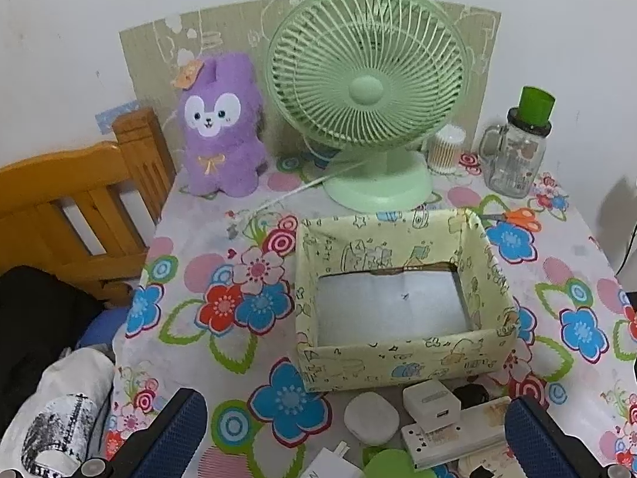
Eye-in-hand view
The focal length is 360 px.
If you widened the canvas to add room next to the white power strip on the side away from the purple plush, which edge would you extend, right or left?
Right

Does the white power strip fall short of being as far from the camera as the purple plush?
Yes

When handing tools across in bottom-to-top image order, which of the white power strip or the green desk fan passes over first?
The white power strip

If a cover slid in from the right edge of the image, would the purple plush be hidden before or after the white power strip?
After

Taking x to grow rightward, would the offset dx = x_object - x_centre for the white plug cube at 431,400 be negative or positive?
Positive

